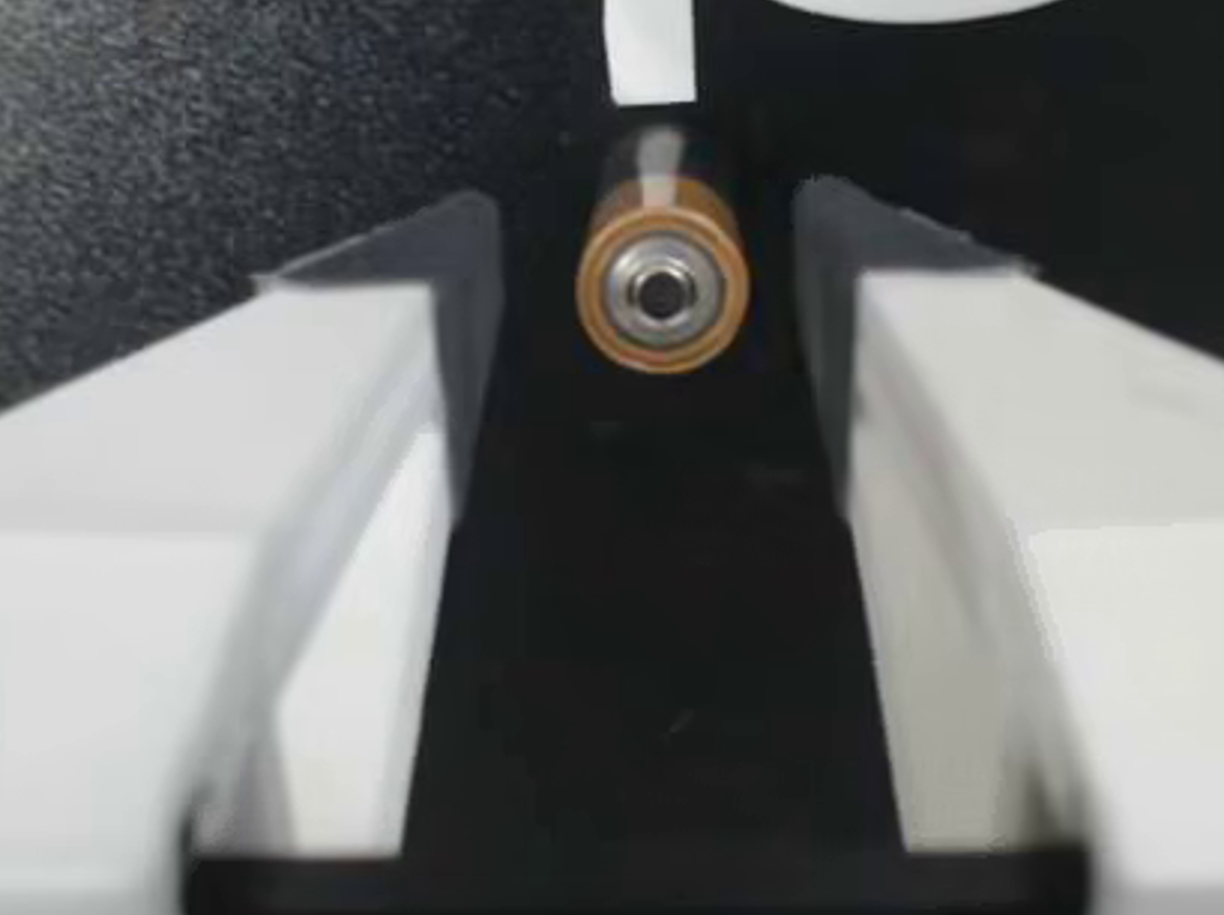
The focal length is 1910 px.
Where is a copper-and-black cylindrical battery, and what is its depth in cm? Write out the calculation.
Pixel: (665, 267)
Edge pixels: (585, 249), (740, 249)
Apparent span = 740 - 585 = 155 px
Real span ≈ 1.3 cm
Distance = focal length * real span / apparent span = 1910 * 1.3 / 155 = 16.0 cm
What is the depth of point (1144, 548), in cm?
6.6
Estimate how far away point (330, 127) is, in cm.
19.9
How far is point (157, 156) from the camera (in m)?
0.200
